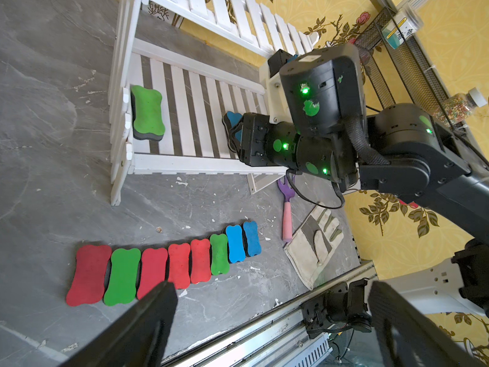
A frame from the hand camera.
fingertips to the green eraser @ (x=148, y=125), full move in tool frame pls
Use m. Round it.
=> The gripper should go 0.16 m to the left, 0.02 m up and 0.21 m forward.
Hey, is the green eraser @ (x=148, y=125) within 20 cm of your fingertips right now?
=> Nope
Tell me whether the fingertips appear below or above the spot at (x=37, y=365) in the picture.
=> In the picture, the fingertips are above the spot at (x=37, y=365).
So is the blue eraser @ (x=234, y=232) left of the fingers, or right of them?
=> Should be left.
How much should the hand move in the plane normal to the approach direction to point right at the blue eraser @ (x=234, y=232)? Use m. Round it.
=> To line the gripper up with the blue eraser @ (x=234, y=232) in its own frame, it should move 0.08 m to the left and 0.22 m down.
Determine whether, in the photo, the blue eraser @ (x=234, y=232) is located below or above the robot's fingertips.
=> The blue eraser @ (x=234, y=232) appears above the robot's fingertips in the photo.
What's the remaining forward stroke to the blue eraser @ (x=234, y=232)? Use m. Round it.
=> About 0.28 m along the axis.
